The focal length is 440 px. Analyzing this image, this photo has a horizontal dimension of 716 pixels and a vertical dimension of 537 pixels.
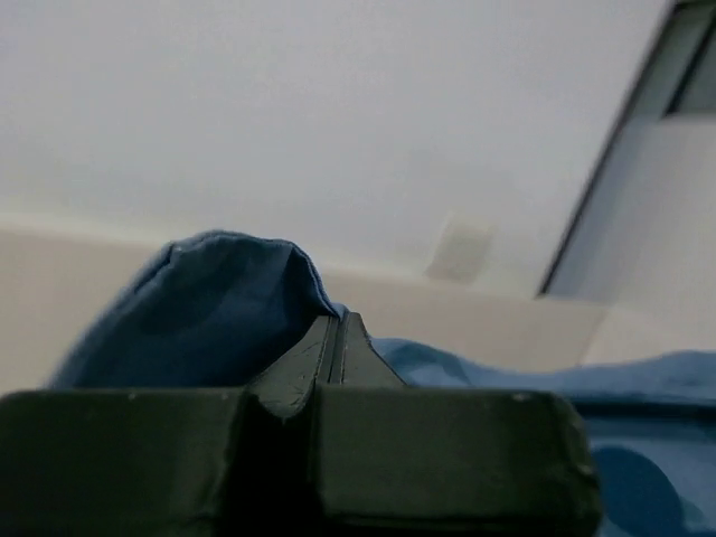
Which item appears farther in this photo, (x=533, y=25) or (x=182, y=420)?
(x=533, y=25)

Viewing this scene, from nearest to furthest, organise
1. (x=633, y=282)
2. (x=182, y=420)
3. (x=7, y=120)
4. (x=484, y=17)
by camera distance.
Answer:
(x=182, y=420), (x=7, y=120), (x=484, y=17), (x=633, y=282)

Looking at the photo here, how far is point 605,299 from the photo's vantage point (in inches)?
30.35

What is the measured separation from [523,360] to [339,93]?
0.515 m

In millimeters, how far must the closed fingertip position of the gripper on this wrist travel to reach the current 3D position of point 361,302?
408

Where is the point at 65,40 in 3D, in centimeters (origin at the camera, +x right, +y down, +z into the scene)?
(-25.0, -19.8, 37.2)

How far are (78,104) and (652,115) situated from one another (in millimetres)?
831

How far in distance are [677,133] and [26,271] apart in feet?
2.925

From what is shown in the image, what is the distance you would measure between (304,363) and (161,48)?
0.416 metres

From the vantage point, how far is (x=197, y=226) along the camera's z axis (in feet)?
1.558

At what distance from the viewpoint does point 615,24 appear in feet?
1.962

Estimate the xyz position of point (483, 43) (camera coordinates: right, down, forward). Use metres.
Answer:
(0.154, -0.281, 0.534)

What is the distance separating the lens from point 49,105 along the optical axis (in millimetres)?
383

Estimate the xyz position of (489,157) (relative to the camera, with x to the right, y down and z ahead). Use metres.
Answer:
(0.179, -0.157, 0.598)

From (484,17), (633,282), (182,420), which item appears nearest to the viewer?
(182,420)

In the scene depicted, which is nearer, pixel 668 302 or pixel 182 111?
pixel 182 111

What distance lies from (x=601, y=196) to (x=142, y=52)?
762 millimetres

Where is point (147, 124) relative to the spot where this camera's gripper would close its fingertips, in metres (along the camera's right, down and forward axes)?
(-0.197, -0.159, 0.270)

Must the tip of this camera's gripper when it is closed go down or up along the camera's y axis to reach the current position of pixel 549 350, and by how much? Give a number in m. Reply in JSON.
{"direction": "down", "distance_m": 0.117}

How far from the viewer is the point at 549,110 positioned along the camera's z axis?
23.95 inches

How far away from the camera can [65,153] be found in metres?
0.400

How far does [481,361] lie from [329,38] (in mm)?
502

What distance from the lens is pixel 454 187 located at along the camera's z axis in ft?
1.942

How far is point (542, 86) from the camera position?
589 millimetres

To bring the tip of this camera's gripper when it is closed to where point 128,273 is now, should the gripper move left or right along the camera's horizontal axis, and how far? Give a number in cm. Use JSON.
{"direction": "left", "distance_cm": 21.5}

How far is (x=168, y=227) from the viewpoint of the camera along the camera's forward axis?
462mm
